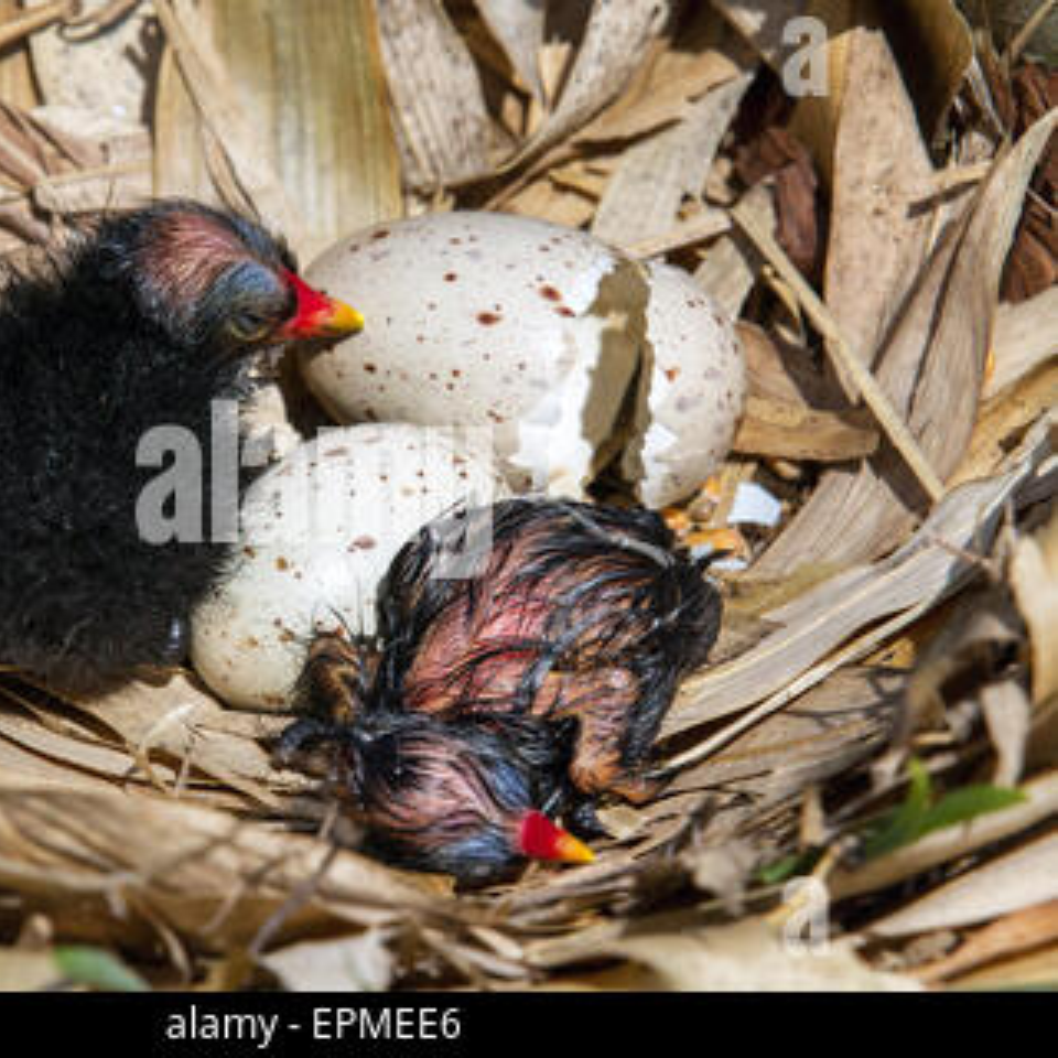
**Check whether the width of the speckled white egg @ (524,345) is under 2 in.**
Yes

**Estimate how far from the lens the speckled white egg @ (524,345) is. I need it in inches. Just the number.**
9

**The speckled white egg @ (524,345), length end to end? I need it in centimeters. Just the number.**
5

